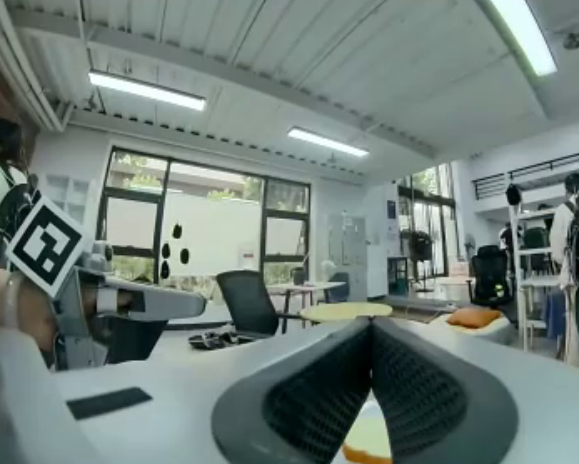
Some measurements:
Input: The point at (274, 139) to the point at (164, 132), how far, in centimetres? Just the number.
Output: 172.1
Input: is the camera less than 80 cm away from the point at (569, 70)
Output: Nope.
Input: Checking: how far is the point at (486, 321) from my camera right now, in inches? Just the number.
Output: 80.0
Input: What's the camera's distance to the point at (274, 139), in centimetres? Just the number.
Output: 389.0
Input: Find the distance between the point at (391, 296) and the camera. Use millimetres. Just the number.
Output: 4620
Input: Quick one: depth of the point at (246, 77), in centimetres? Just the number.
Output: 231.7
